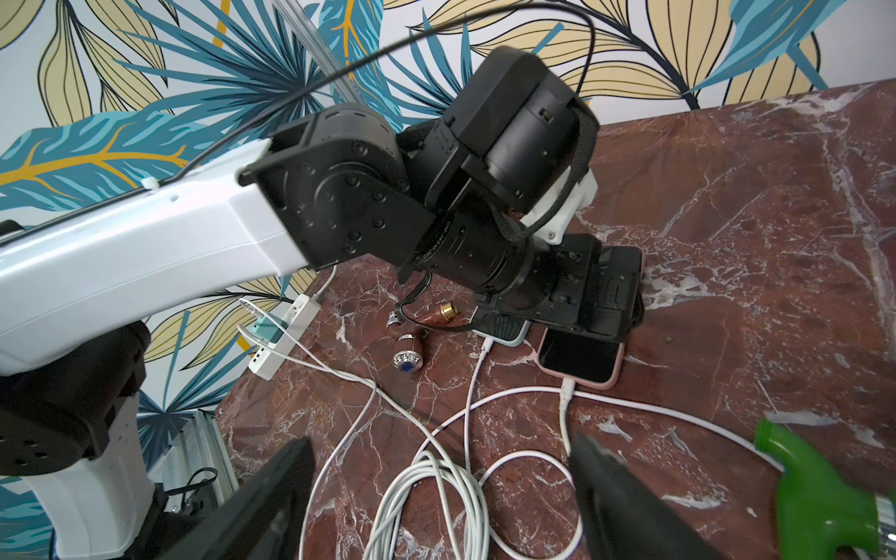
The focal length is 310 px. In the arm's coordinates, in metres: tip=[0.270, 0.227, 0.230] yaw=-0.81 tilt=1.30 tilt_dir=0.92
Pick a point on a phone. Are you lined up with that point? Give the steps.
Phone: at (583, 358)
Going straight down, the gripper lands at: (591, 553)
Gap right in the image ≈ 0.039 m, ignoring height (the point only appears left of the landing spot because of the viewpoint)
Gap up in the image ≈ 0.130 m
Image right, in the arm's axes = (cos(yaw), sin(yaw)) = (cos(-0.81), sin(-0.81)) = (0.689, -0.724)
Image up, in the arm's axes = (-sin(yaw), cos(yaw)) = (0.724, 0.689)
Move = gap right × image right + gap up × image up = 0.039 × (0.689, -0.724) + 0.130 × (0.724, 0.689) = (0.121, 0.061) m
Goal = tip + move = (0.270, 0.227) + (0.121, 0.061) = (0.391, 0.288) m
Distance to move = √(0.121² + 0.061²) = 0.136 m
Lined up (within 0.02 m)? 0.136 ≥ 0.02, so no
